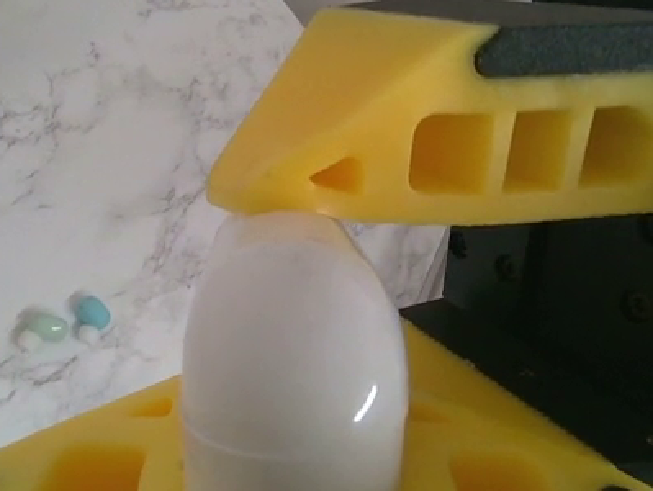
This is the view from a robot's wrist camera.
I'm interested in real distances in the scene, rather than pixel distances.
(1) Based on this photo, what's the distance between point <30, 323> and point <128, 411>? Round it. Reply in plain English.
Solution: distance from point <30, 323> to point <128, 411> is roughly 0.31 metres
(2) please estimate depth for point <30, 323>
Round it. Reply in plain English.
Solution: Point <30, 323> is at a depth of 0.35 metres.
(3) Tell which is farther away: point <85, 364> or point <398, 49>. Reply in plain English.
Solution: Comparing point <398, 49> and point <85, 364>, the more distant object is point <85, 364>.
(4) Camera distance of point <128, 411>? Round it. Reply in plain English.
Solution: The camera is separated from point <128, 411> by 0.07 metres.
